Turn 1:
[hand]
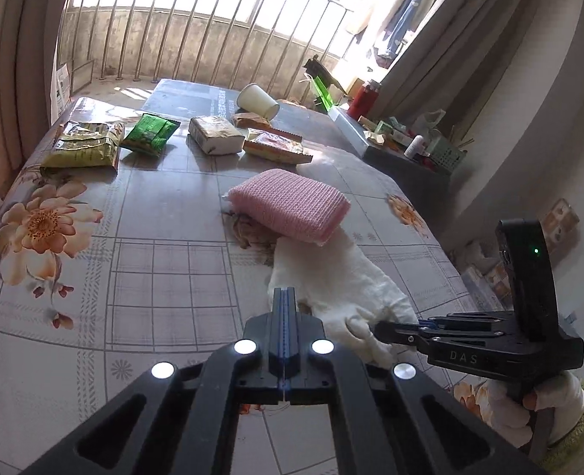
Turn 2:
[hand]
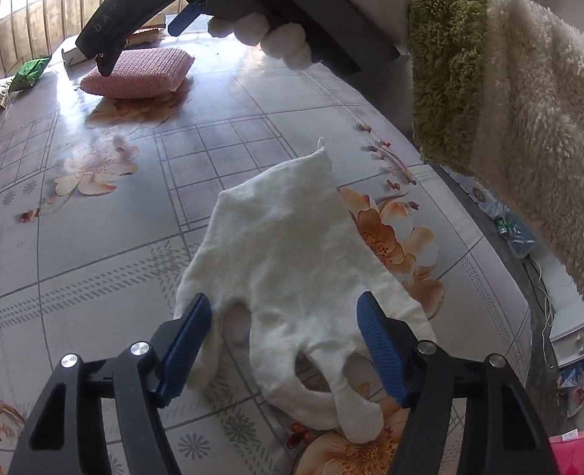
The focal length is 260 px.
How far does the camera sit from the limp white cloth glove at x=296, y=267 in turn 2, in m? 0.143
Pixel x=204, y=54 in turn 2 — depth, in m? 0.268
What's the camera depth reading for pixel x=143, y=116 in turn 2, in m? 0.181
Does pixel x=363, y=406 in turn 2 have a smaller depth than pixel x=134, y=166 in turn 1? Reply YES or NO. YES
